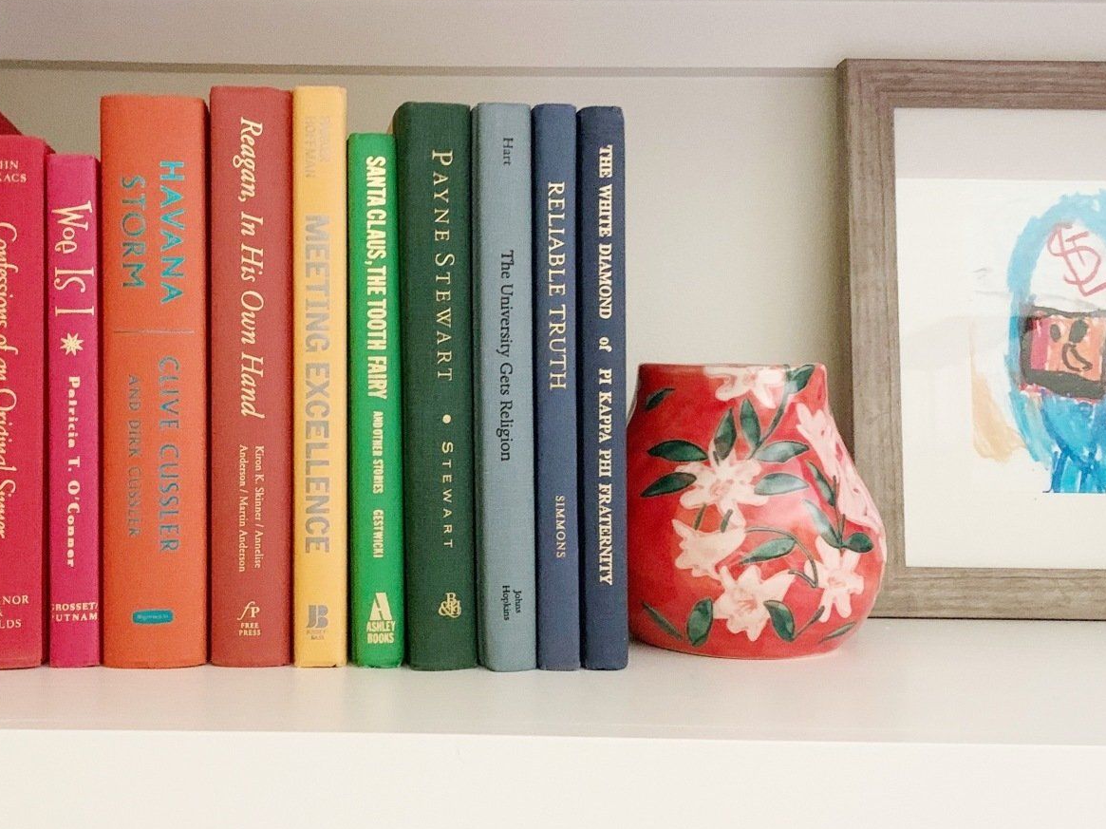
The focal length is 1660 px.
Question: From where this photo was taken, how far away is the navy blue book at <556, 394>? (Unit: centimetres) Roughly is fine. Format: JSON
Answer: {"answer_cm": 69}

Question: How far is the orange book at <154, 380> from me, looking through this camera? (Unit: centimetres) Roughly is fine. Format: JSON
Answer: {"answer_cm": 68}

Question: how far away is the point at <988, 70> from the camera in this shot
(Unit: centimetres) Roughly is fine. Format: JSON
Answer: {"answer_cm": 88}

